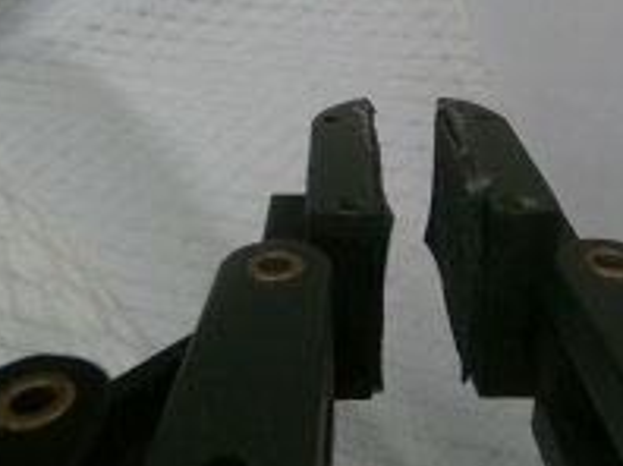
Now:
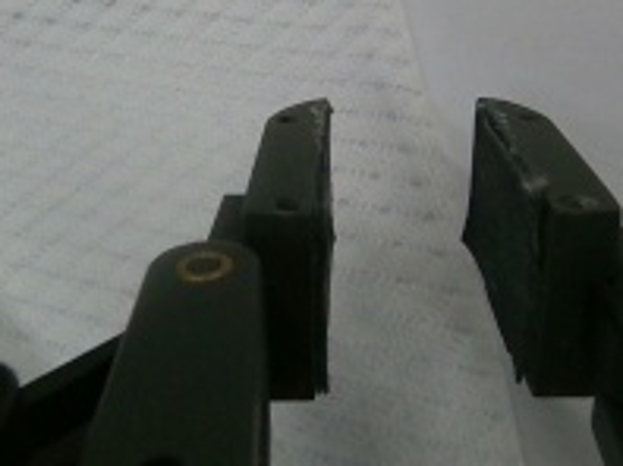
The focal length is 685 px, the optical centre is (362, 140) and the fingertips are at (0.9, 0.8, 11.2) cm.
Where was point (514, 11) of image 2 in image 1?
[554, 7]
